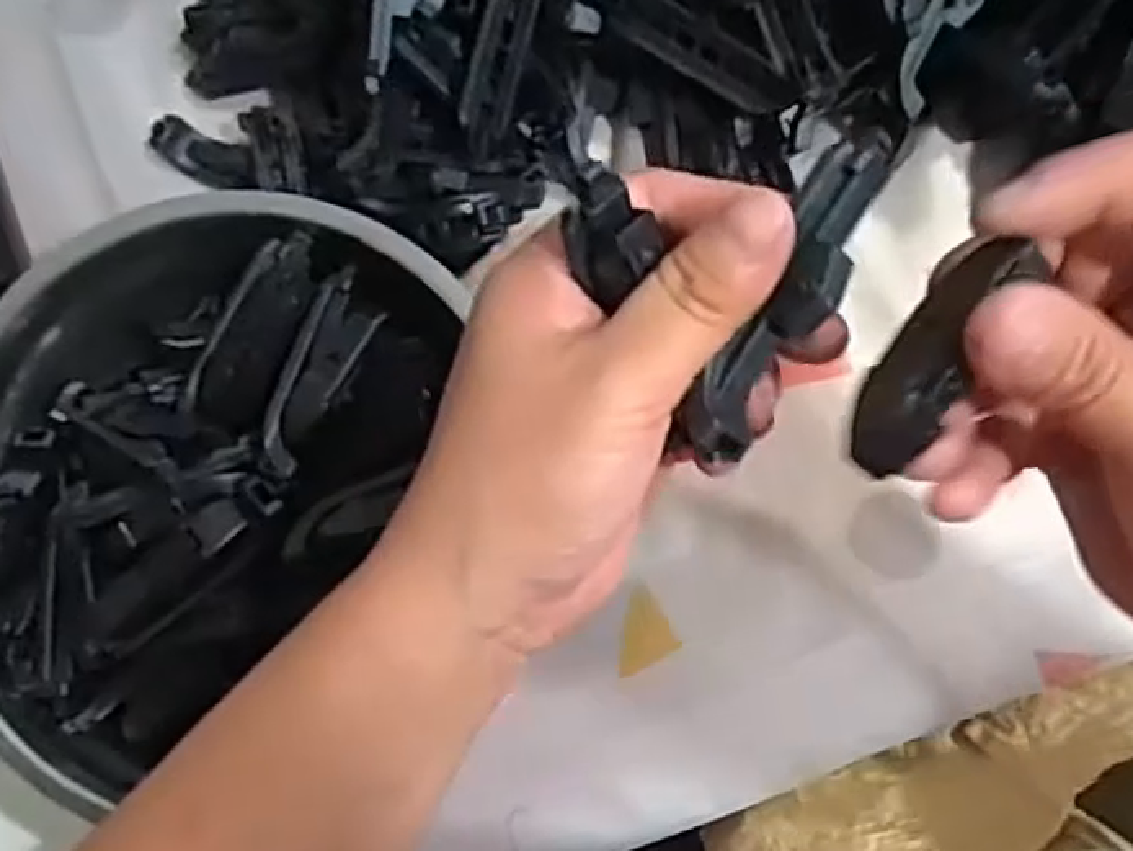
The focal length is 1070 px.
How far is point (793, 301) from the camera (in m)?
0.227
